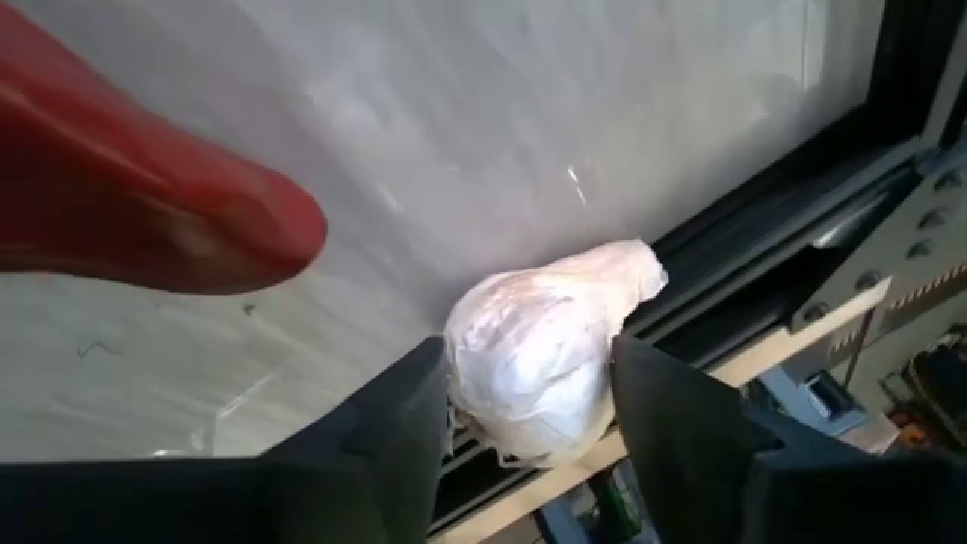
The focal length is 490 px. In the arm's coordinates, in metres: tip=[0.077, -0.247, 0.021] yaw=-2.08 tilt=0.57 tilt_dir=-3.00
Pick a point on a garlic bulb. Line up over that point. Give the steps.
Garlic bulb: at (546, 351)
Where the gripper would land: (539, 356)
Gap right in the picture ≈ 0.000 m
Gap up in the picture ≈ 0.009 m
Picture right, in the arm's axes = (cos(yaw), sin(yaw)) = (cos(-2.08), sin(-2.08)) = (-0.487, -0.873)
Picture up, in the arm's axes = (-sin(yaw), cos(yaw)) = (0.873, -0.487)
Move = gap right × picture right + gap up × picture up = 0.000 × (-0.487, -0.873) + 0.009 × (0.873, -0.487) = (0.008, -0.004) m
Goal = tip + move = (0.077, -0.247) + (0.008, -0.004) = (0.085, -0.251) m
Length of the move = √(0.008² + (-0.004)²) = 0.009 m
Lined up before the move (within 0.02 m)? 0.009 < 0.02, so yes
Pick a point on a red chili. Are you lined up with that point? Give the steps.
Red chili: at (136, 191)
Where the gripper would land: (539, 356)
Gap right in the picture ≈ -0.054 m
Gap up in the picture ≈ 0.058 m
Picture right, in the arm's axes = (cos(yaw), sin(yaw)) = (cos(-2.08), sin(-2.08)) = (-0.487, -0.873)
Picture up, in the arm's axes = (-sin(yaw), cos(yaw)) = (0.873, -0.487)
Move = gap right × picture right + gap up × picture up = -0.054 × (-0.487, -0.873) + 0.058 × (0.873, -0.487) = (0.077, 0.019) m
Goal = tip + move = (0.077, -0.247) + (0.077, 0.019) = (0.154, -0.228) m
Length of the move = √(0.077² + 0.019²) = 0.079 m
Lined up (within 0.02 m)? 0.079 ≥ 0.02, so no
